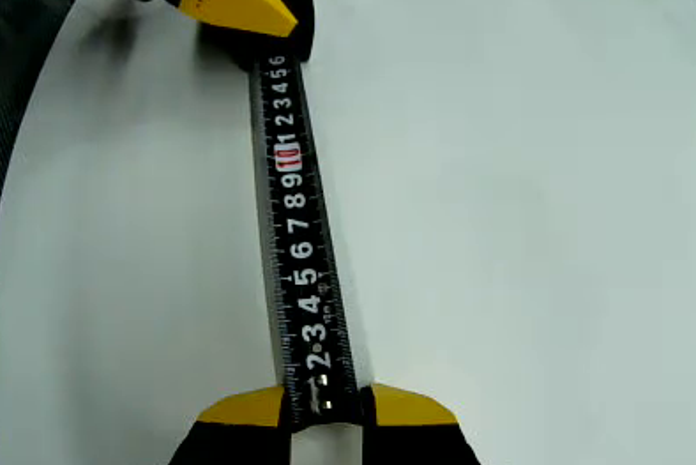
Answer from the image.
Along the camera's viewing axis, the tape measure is 119 mm out.
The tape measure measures 24 mm across.
